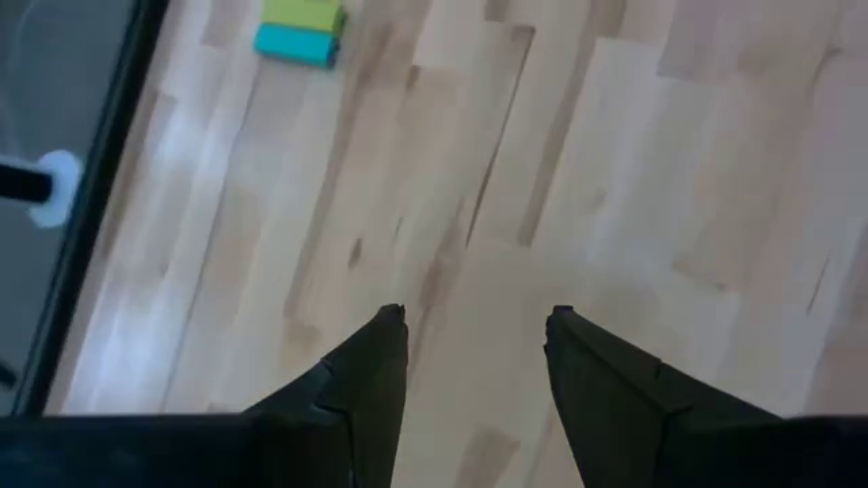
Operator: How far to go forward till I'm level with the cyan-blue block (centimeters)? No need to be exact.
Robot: Around 30 cm.
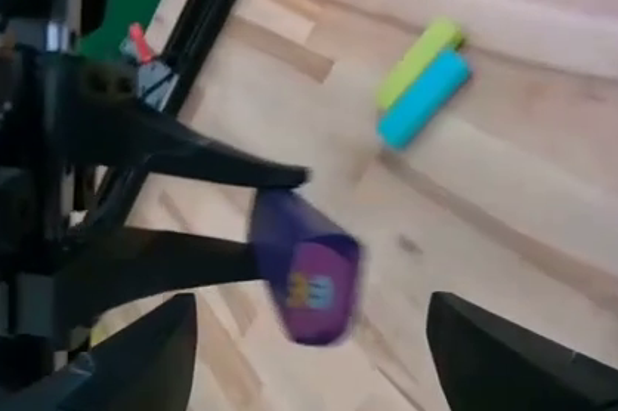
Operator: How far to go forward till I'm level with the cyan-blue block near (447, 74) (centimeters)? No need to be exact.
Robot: Around 26 cm.
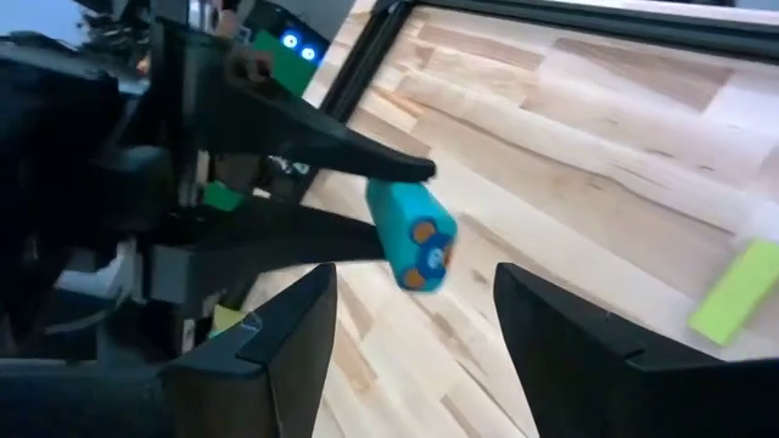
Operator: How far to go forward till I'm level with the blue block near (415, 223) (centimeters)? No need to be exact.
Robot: Around 1 cm.
